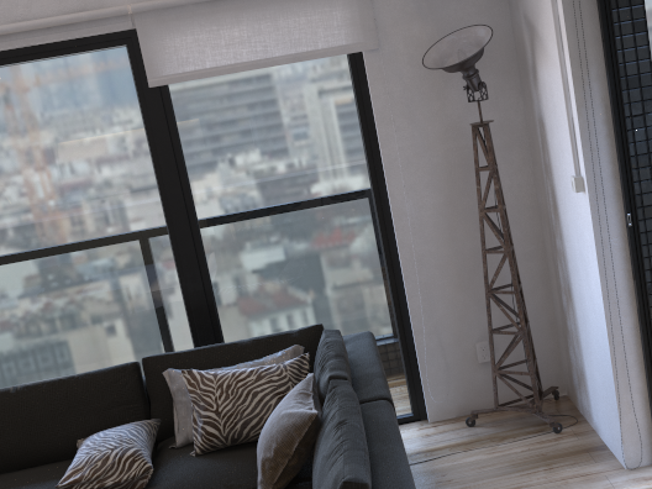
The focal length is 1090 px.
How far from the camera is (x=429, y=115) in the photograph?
5.01m

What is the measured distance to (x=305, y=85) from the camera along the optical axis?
5.05 m

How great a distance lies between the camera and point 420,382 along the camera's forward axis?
5278 millimetres

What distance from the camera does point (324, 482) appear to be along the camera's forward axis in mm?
3256

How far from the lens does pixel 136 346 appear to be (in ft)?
17.2

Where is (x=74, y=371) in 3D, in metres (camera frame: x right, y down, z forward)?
(-1.16, 0.59, 5.25)

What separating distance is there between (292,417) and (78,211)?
1.81 m

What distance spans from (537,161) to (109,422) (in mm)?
2185

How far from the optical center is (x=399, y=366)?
5.30m

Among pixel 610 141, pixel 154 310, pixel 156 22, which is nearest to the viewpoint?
pixel 610 141

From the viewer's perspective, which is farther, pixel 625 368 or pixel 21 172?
pixel 21 172

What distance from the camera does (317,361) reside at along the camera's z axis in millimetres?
4377

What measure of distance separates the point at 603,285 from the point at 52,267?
2.52 meters

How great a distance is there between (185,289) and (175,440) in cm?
91

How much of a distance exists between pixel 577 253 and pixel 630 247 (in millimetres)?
374

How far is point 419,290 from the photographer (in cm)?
515

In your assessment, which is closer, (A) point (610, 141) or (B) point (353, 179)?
(A) point (610, 141)

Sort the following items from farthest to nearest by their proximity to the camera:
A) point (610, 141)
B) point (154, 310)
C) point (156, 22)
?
point (154, 310) → point (156, 22) → point (610, 141)

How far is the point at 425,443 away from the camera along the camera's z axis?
16.4ft

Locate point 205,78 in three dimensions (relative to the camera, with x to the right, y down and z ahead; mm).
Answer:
(-535, -746, 5038)

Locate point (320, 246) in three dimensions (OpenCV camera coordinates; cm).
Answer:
(-2, 1, 518)

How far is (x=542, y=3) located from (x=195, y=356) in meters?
2.04

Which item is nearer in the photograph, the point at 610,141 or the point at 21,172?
the point at 610,141
